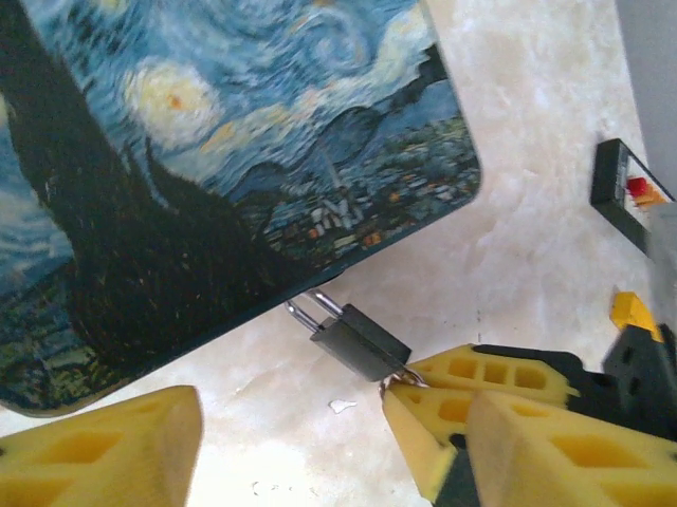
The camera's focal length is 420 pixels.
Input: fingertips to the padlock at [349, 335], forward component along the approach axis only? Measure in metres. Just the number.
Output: 0.047
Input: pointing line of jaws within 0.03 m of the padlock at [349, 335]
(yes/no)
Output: Yes.
